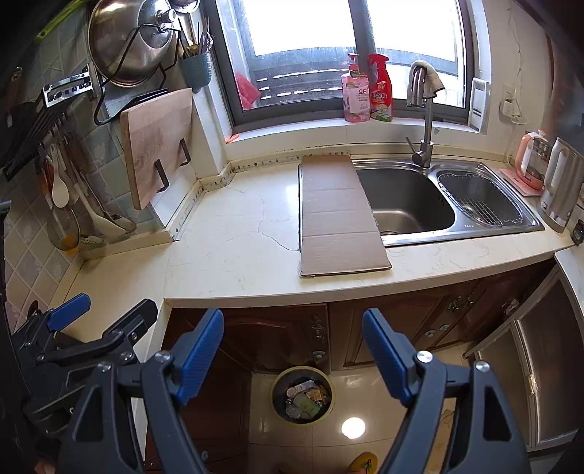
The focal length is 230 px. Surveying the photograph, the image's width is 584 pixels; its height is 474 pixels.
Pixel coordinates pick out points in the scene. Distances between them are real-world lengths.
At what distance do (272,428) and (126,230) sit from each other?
3.173 ft

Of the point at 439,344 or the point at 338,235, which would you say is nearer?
the point at 338,235

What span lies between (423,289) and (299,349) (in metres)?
0.39

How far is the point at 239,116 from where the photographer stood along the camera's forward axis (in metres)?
0.78

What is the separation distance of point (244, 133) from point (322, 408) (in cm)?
113.9

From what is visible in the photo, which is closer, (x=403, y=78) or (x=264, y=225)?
(x=264, y=225)

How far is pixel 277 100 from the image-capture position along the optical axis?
2.480ft

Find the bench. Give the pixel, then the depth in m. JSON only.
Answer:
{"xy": [233, 251], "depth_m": 0.482}

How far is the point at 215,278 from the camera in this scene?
435mm

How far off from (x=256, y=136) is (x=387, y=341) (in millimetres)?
790

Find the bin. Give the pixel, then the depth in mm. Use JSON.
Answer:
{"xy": [302, 395], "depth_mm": 779}

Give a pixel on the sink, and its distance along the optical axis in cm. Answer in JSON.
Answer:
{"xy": [412, 204], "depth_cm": 70.9}

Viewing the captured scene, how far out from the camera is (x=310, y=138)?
0.71 metres

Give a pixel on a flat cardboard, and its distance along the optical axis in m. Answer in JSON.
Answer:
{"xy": [336, 215], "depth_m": 0.499}

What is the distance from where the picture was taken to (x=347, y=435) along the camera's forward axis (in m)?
0.70

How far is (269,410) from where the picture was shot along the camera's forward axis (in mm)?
832

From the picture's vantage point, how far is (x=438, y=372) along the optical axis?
0.06m

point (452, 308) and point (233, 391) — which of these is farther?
point (233, 391)

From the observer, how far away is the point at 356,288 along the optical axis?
37.3 cm

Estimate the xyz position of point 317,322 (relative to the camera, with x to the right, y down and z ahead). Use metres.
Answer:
(0.053, 0.153, 0.460)

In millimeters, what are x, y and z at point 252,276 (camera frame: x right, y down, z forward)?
(-77, 50, 425)
